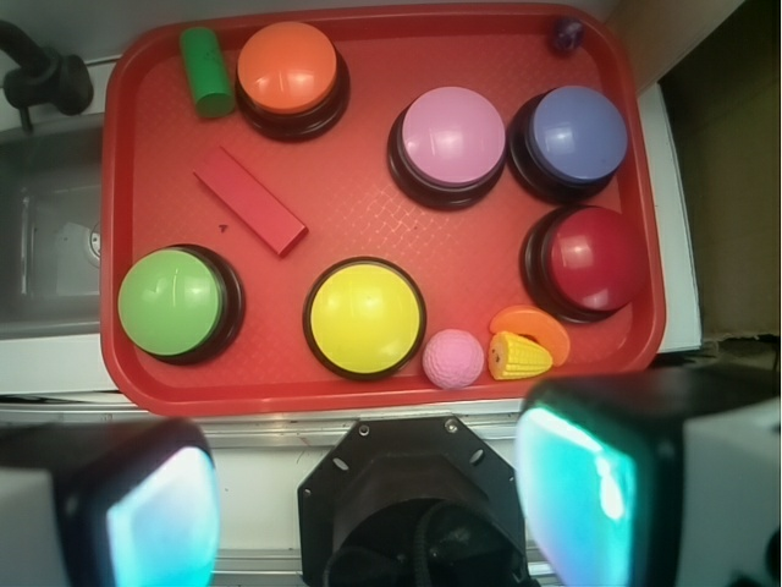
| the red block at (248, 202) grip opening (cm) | 3.0 |
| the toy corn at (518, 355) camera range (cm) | 27.9 |
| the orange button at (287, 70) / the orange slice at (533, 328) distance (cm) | 25.4 |
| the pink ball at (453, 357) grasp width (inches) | 1.7 |
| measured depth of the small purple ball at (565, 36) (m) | 0.305 |
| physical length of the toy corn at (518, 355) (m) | 0.044 |
